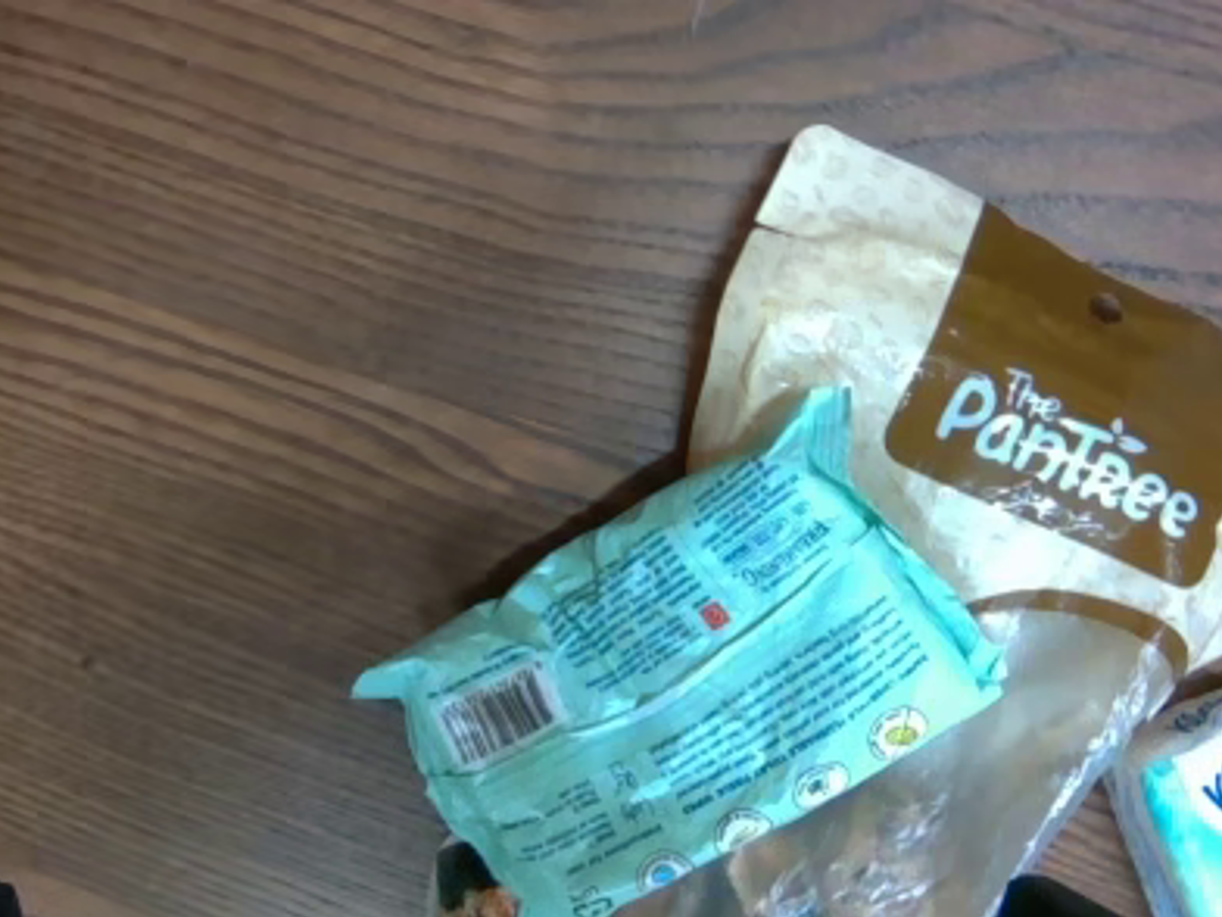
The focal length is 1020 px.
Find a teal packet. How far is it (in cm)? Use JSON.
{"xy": [731, 650], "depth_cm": 21.4}
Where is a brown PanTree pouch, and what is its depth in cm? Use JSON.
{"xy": [1120, 481], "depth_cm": 20.5}
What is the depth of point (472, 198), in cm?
25.0
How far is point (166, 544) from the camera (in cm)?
27.2
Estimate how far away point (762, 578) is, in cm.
20.9
